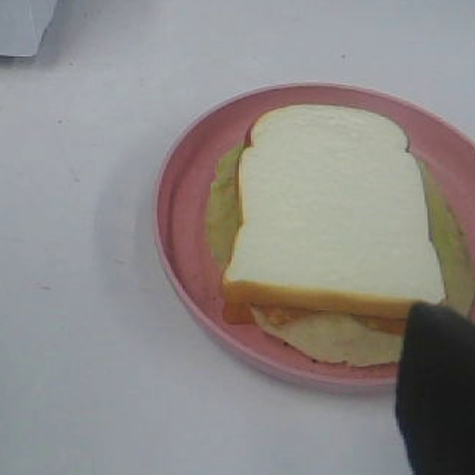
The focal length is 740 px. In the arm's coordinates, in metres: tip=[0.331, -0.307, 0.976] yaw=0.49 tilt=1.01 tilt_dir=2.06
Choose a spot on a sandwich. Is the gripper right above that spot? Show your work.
Sandwich: at (334, 213)
Going straight down, the gripper lands: below the picture
Gap right in the picture ≈ 0.087 m
Gap up in the picture ≈ 0.169 m
Picture right, in the arm's axes = (cos(yaw), sin(yaw)) = (cos(0.49), sin(0.49)) = (0.882, 0.471)
Picture up, in the arm's axes = (-sin(yaw), cos(yaw)) = (-0.471, 0.882)
Move = gap right × picture right + gap up × picture up = 0.087 × (0.882, 0.471) + 0.169 × (-0.471, 0.882) = (-0.003, 0.190) m
Target = tip + move = (0.331, -0.307) + (-0.003, 0.190) = (0.328, -0.117) m
Length of the move = √((-0.003)² + 0.190²) = 0.190 m
Lined up (within 0.02 m)? 0.190 ≥ 0.02, so no
